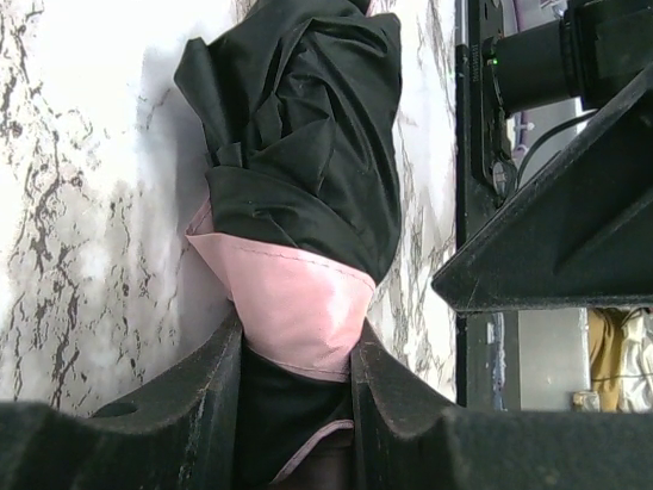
1. Looking at this photo, what's the depth of the spot at (597, 203)?
A) 28.5 cm
B) 42.1 cm
C) 13.1 cm
D) 19.3 cm
C
2. Can you tell me whether the spot at (497, 247) or the spot at (621, 42) is closer to the camera?
A) the spot at (497, 247)
B) the spot at (621, 42)
A
3. Depth check: is the spot at (392, 343) in front of the spot at (101, 59) from the camera's point of view?
A) Yes
B) No
B
